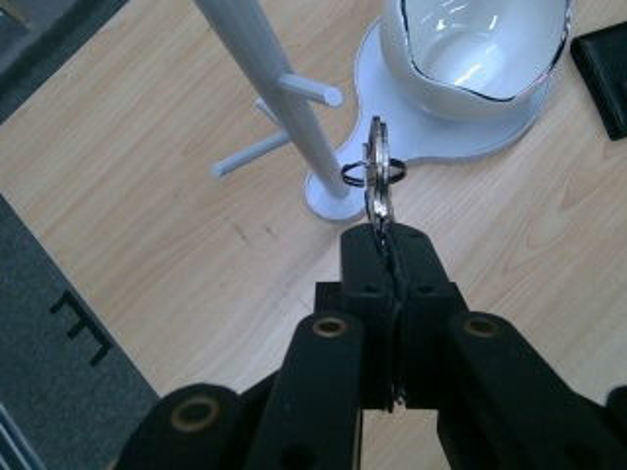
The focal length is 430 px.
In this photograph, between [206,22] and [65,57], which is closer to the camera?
[206,22]

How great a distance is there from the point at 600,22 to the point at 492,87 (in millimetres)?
119

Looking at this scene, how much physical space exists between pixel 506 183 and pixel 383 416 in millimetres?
215

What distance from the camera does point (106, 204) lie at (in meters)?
0.421

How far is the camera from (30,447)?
3.481ft

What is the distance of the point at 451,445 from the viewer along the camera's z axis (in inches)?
2.81

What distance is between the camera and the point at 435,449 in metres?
0.318

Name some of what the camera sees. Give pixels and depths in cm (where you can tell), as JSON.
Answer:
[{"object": "post", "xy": [279, 93], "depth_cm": 19.6}, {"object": "dark split ring", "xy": [398, 171]}]

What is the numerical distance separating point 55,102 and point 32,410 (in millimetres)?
942

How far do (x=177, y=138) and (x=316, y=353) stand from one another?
15.47 inches

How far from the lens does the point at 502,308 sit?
328mm

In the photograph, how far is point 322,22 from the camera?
0.412 m

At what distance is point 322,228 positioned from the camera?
0.372m

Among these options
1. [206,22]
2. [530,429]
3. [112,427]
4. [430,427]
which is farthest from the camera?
[112,427]

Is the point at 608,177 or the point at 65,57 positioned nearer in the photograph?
the point at 608,177

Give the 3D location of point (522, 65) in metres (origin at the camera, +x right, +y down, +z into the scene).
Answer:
(0.165, -0.134, 0.326)

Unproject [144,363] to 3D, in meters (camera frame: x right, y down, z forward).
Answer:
(-0.148, 0.113, 0.381)

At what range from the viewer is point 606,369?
0.998 ft
